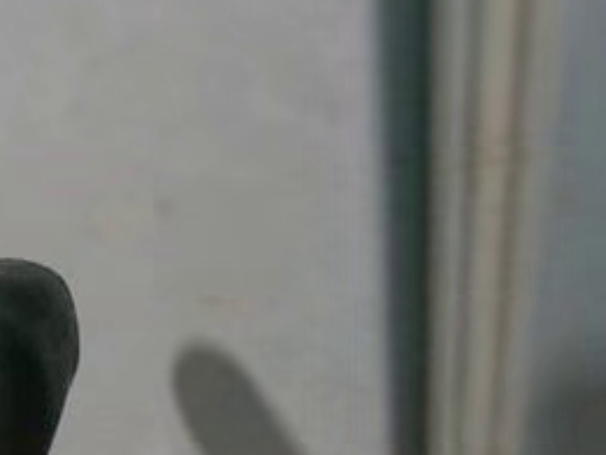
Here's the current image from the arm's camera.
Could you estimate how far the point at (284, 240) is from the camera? Close to 0.134 m.
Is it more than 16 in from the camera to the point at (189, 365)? Nope.
